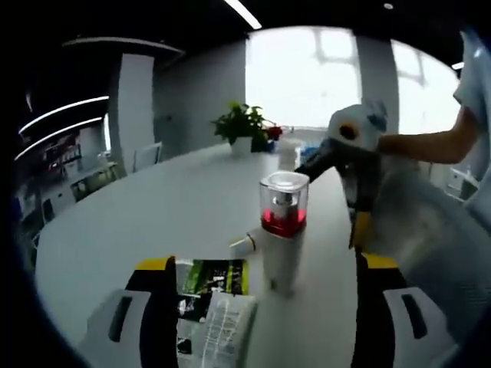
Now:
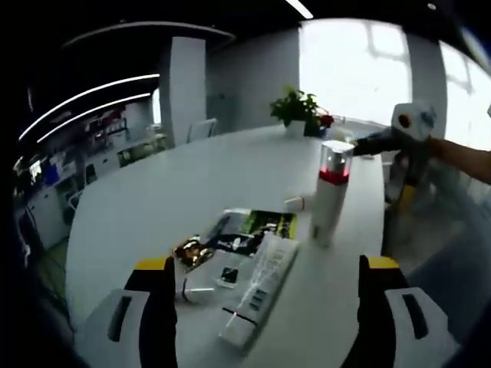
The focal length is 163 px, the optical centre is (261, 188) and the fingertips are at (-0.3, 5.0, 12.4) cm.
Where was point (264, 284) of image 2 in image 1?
[218, 361]
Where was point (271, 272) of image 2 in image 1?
[224, 345]
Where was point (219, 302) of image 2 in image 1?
out of view
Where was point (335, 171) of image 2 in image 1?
[285, 217]
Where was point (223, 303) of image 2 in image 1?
out of view
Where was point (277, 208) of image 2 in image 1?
[223, 254]
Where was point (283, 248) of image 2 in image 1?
[235, 308]
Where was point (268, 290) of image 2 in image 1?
[226, 367]
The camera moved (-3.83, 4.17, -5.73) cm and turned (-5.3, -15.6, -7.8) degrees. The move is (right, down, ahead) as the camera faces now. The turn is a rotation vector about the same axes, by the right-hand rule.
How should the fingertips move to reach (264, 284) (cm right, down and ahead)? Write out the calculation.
Match in image 1: (218, 361)
Lens distortion: too large to triangulate
Depth by eye ≈ 16.8 cm
Right of the camera ≈ 0.2 cm
Down from the camera ≈ 11.3 cm
Offset = (right, down, depth) − fingertips = (0.2, 11.3, 16.8) − (-0.3, 5.0, 12.4) = (0.5, 6.3, 4.4) cm
Would closing now pinch that exact spot? no
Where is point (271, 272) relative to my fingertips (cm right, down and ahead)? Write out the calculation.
Match in image 1: (224, 345)
Lens distortion: too large to triangulate
Depth by eye ≈ 18.7 cm
Right of the camera ≈ 1.2 cm
Down from the camera ≈ 10.6 cm
Offset = (right, down, depth) − fingertips = (1.2, 10.6, 18.7) − (-0.3, 5.0, 12.4) = (1.5, 5.6, 6.3) cm
Would closing now pinch that exact spot? no
